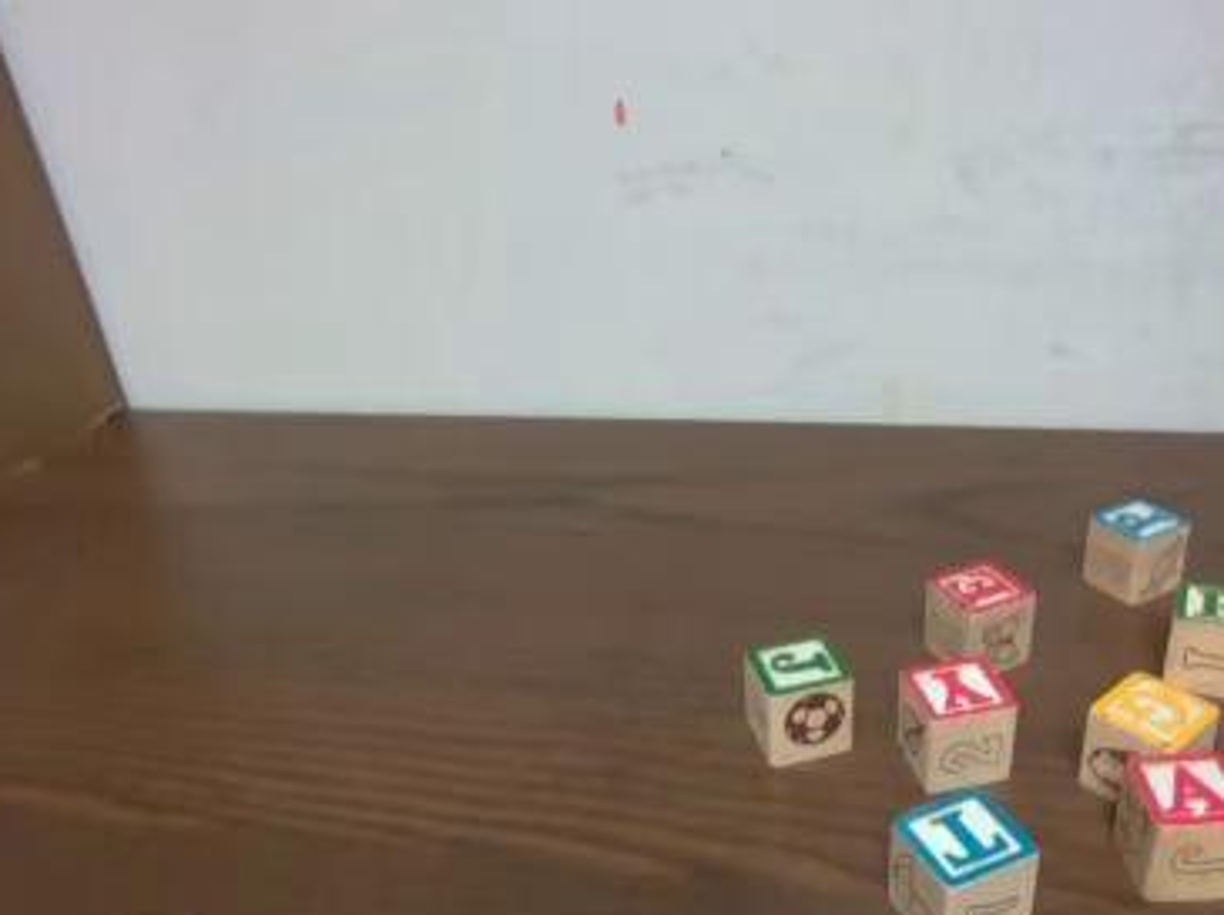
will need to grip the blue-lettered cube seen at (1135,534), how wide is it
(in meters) 0.038 meters
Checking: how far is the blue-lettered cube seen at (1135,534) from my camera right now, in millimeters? 430 millimeters
